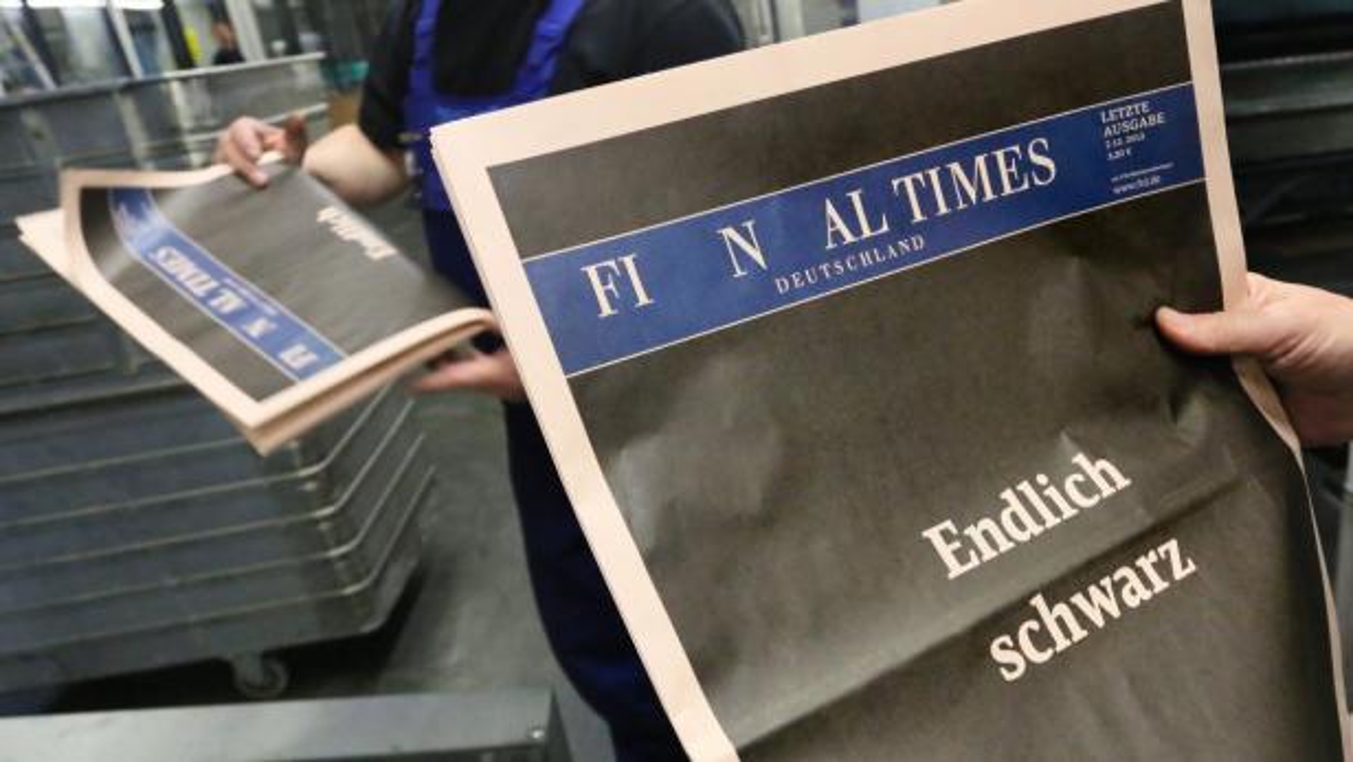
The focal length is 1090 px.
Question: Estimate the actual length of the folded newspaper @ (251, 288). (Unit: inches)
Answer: 14.6 inches

